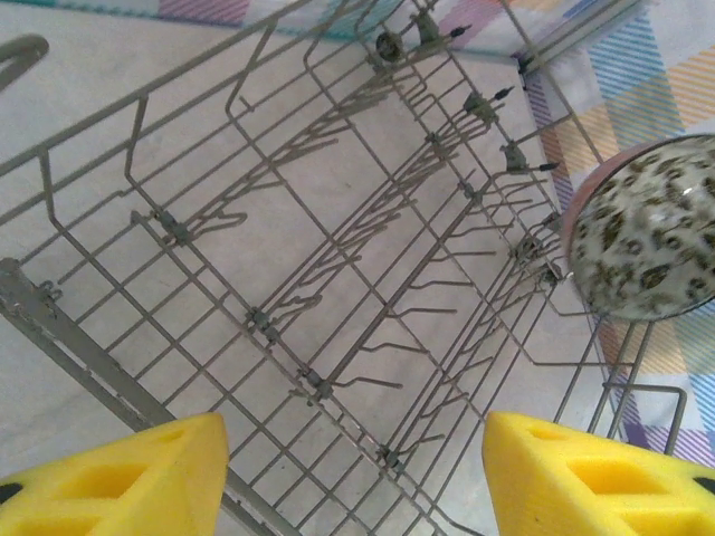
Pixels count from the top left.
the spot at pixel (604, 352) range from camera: 733 mm
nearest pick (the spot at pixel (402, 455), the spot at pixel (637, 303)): the spot at pixel (637, 303)
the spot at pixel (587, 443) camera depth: 73 mm
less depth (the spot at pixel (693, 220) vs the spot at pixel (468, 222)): the spot at pixel (693, 220)
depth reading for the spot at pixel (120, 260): 363 mm
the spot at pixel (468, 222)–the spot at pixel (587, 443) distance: 505 mm
